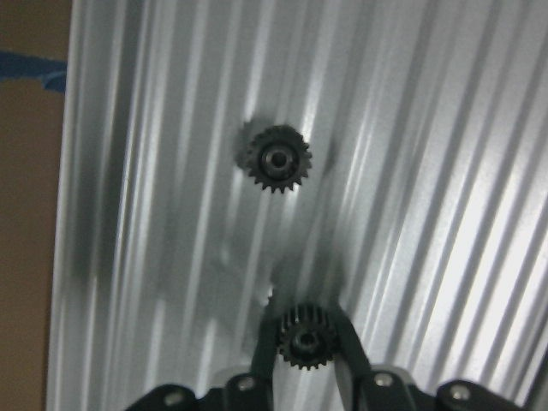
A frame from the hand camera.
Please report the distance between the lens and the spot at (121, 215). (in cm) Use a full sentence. The spot at (121, 215) appears at a camera distance of 14.2 centimeters.
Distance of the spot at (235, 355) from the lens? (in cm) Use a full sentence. The spot at (235, 355) has a depth from the camera of 15.7 centimeters.
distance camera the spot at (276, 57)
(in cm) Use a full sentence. From the viewpoint of this photo, the spot at (276, 57) is 13.0 centimeters away.
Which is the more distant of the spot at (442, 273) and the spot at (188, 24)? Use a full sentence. As for the spot at (442, 273) and the spot at (188, 24), the farther away is the spot at (442, 273).
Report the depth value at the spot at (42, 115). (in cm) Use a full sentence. The depth of the spot at (42, 115) is 13.5 centimeters.
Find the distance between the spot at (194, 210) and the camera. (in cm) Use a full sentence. The spot at (194, 210) is at a depth of 14.2 centimeters.
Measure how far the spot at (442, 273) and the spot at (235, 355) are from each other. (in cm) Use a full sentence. distance from the spot at (442, 273) to the spot at (235, 355) is roughly 8.5 centimeters
